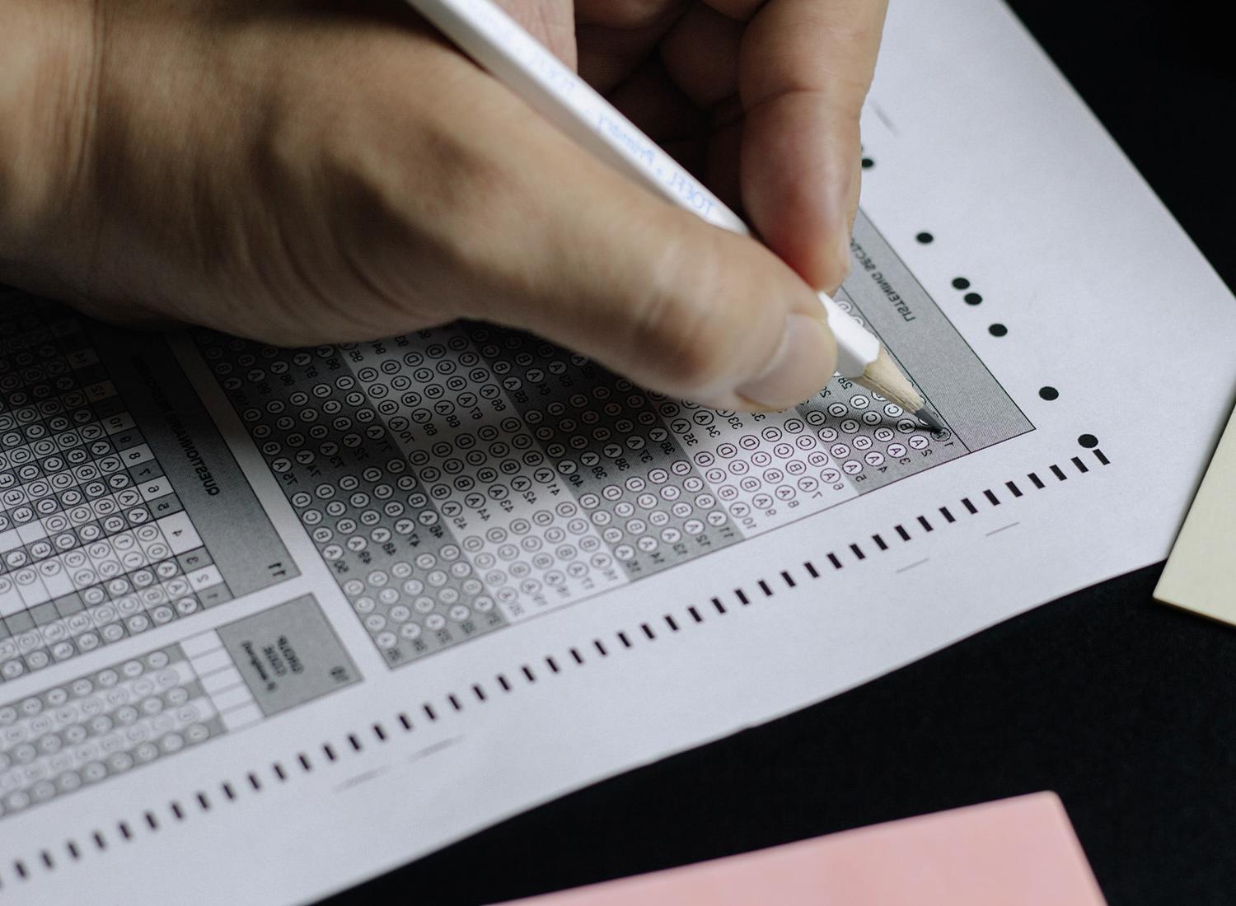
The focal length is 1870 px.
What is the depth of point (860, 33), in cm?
28.7
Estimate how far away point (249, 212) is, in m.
0.246
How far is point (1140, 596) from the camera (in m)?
0.262
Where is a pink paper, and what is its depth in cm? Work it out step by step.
Position in the image: (887, 866)
Edge pixels: (517, 901), (1080, 847)
Apparent size = √((1080 − 517)² + (901 − 847)²) = 566 px
Actual size ≈ 7.2 cm
Depth = focal length × actual size / apparent size = 1870 × 7.2 / 566 = 23.8 cm
